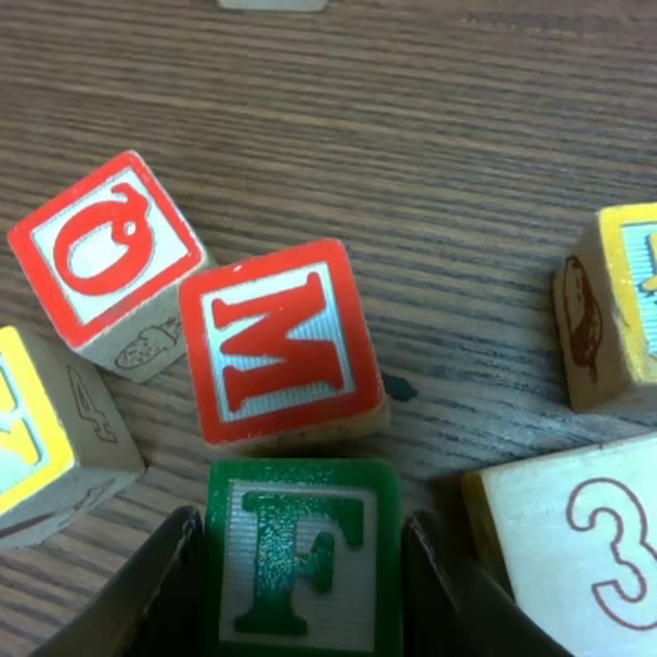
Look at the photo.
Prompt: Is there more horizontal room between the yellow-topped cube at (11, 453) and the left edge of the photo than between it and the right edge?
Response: no

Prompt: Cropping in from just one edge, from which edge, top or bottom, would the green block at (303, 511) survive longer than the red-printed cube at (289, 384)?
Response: top

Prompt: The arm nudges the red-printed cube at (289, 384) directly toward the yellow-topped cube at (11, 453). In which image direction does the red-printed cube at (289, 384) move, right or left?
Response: left

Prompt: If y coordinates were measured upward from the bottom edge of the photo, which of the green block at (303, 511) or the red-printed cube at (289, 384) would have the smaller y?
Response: the green block

